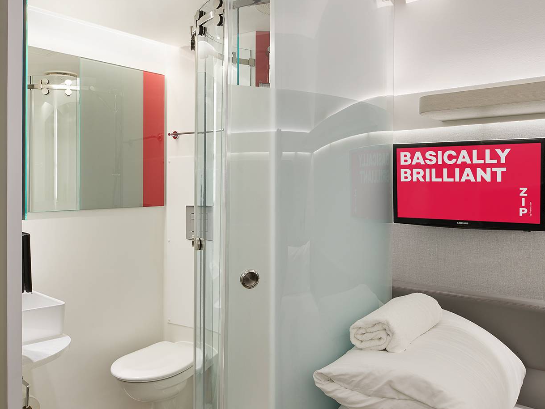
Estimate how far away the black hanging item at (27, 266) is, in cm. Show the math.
Edges: (27, 232), (26, 293)
Physical size ≈ 26.2 cm
Size in pixels = √((27 - 26)² + (293 - 232)²) = 61 px
Focal length ≈ 510 px
Depth = focal length · physical size / size in pixels = 510 · 26.2 / 61 = 219.0 cm
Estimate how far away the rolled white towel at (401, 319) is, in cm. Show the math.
Edges: (358, 348), (435, 299)
Physical size ≈ 33.4 cm
Size in pixels = √((435 - 358)² + (348 - 299)²) = 91 px
Depth = focal length · physical size / size in pixels = 510 · 33.4 / 91 = 187.2 cm
